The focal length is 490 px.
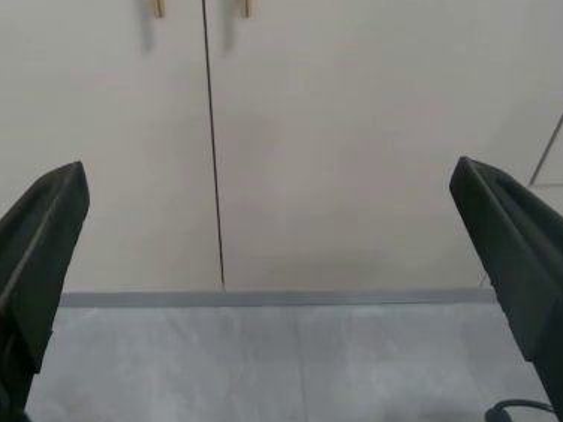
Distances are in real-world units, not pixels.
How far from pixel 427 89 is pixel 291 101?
14.8cm

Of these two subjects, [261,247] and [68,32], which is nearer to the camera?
[68,32]

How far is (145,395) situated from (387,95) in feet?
1.845

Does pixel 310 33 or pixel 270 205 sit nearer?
pixel 310 33

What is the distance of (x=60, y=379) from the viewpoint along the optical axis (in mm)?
752

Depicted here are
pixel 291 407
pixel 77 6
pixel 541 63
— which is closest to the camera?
pixel 77 6

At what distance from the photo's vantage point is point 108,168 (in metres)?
0.576

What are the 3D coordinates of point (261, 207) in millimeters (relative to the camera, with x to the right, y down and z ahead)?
(-29, -5, 644)

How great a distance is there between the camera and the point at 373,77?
1.719ft

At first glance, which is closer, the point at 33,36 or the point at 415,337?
the point at 33,36

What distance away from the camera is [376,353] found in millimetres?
822

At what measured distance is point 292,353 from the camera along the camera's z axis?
81.0 cm

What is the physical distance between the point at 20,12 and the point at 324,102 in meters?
0.320

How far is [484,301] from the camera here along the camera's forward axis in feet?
2.929

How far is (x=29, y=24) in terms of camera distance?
0.449 metres

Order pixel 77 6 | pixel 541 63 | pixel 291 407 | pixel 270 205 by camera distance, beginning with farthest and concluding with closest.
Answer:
pixel 291 407, pixel 270 205, pixel 541 63, pixel 77 6

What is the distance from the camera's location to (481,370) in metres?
0.815

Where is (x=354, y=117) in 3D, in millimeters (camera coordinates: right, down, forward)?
(80, -106, 558)

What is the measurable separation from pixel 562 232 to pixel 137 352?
2.563 ft

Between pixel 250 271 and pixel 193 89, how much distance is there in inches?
12.48

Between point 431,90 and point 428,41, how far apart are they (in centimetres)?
5.9

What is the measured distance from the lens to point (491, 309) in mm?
898

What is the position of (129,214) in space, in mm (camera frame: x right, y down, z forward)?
(-202, 5, 632)
